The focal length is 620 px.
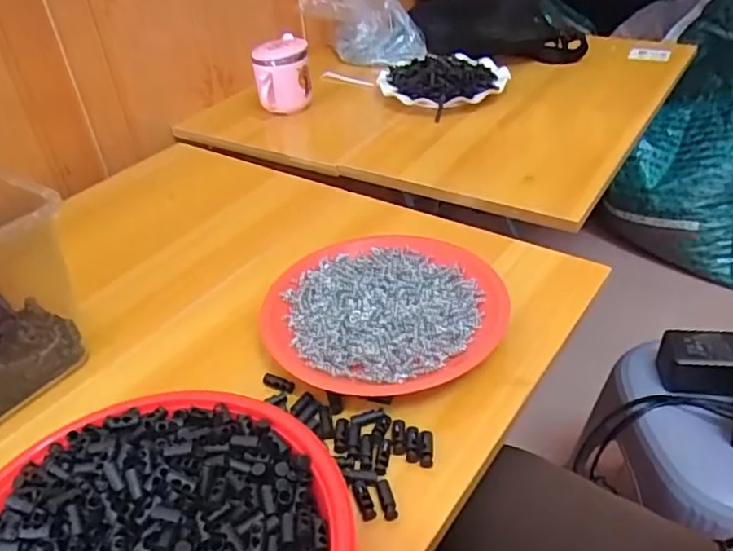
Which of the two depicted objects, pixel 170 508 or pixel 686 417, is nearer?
pixel 170 508

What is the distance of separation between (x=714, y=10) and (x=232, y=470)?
1.25m

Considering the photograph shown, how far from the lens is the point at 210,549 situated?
1.136 feet

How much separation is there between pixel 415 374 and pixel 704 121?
1121mm

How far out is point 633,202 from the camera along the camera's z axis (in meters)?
1.32

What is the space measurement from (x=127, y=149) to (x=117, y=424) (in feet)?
1.79

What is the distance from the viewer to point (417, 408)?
43.3 centimetres

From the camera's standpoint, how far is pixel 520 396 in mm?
445

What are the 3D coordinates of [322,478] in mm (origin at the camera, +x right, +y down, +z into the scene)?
(-27, 123, 377)

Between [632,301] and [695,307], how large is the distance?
0.510 ft

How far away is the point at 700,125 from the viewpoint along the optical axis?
1283 mm

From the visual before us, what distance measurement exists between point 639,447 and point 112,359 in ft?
1.80

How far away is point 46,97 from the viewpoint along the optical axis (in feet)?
2.46

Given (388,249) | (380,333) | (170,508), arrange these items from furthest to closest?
(388,249)
(380,333)
(170,508)

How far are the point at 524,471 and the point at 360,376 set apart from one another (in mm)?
137

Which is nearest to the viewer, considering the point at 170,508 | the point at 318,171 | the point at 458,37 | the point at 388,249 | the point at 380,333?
the point at 170,508

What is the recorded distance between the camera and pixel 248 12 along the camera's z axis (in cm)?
99.4

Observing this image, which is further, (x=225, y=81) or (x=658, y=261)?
(x=658, y=261)

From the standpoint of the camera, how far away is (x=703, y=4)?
3.761ft

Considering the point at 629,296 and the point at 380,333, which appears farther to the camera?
the point at 629,296

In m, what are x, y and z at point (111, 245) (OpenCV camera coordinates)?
(-0.299, -0.035, 0.728)

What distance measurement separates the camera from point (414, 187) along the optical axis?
717mm

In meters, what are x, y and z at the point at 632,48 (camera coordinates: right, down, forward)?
(0.435, -0.371, 1.013)
